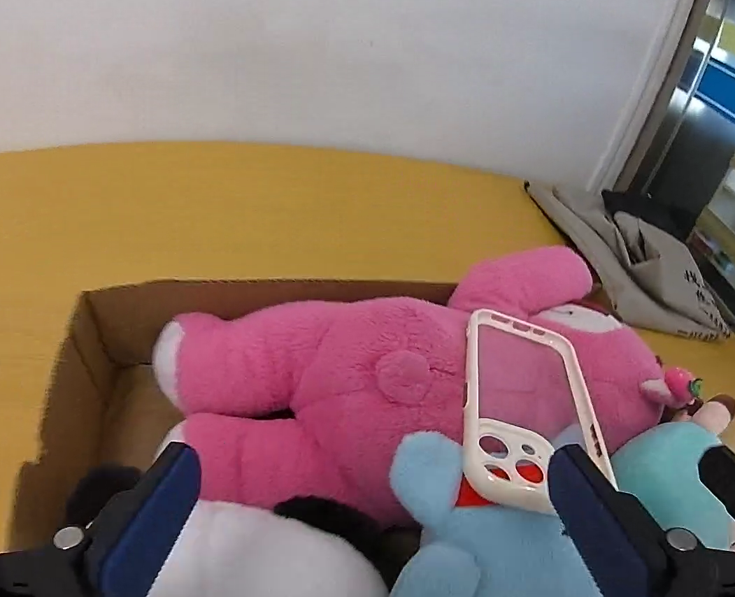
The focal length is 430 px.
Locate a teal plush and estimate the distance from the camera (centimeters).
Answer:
[668, 484], 18.5 centimeters

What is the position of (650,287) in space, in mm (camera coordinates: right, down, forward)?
(406, -21, 523)

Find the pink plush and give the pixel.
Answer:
(325,379)

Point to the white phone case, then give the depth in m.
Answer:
(521, 400), 0.243 m

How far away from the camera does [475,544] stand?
147mm

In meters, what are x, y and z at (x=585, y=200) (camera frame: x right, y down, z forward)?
(0.402, -0.187, 0.709)

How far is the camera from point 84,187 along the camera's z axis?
48.4 centimetres

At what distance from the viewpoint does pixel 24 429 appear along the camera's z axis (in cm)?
23.7

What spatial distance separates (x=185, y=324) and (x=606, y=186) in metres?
0.95

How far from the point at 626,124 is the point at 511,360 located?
0.80m

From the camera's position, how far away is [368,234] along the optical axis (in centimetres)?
51.8

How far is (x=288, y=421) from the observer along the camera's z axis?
0.771 ft

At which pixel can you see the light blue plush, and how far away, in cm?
[493,574], 14.1 cm

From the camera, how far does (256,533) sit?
14.2 centimetres

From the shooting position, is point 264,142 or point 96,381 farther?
point 264,142

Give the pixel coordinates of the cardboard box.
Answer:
(98,344)

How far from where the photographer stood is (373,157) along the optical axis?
0.70 meters

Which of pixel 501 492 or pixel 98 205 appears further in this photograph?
pixel 98 205

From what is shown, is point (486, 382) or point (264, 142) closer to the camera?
point (486, 382)

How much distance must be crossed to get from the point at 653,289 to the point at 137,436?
641 mm

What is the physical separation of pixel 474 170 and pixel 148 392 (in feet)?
2.24

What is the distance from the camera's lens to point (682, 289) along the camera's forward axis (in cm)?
55.3
